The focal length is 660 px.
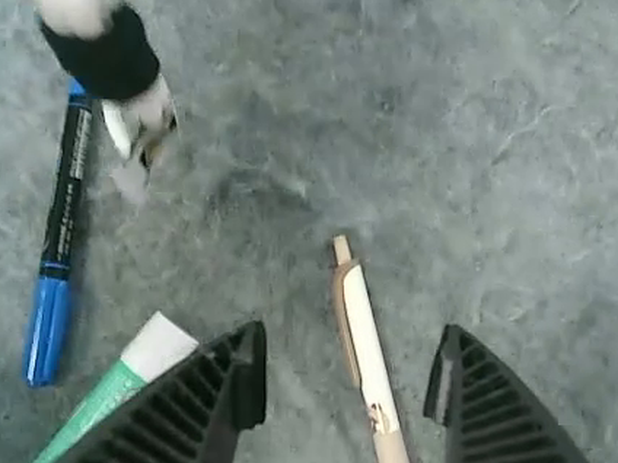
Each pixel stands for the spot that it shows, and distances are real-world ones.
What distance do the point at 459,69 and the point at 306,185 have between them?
8.3cm

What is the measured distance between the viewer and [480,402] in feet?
0.354

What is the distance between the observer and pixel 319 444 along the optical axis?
24.7 cm

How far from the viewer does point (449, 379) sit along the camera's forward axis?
0.386 ft

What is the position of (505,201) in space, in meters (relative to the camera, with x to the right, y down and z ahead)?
(0.080, -0.012, 0.268)

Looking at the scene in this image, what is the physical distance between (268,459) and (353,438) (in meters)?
0.033

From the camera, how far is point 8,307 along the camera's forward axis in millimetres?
257

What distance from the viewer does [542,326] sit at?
258 mm

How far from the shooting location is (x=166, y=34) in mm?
281

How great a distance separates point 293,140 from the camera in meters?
0.272

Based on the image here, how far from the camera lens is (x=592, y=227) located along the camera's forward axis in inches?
10.49

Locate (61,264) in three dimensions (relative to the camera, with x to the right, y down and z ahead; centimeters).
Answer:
(-9.4, 1.3, 25.1)

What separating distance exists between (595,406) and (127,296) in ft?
0.611

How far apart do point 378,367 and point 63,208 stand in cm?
13.6

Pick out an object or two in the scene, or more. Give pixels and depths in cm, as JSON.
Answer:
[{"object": "marker", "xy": [59, 255], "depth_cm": 25.2}, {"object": "beige pen", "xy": [373, 392], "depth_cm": 24.4}]
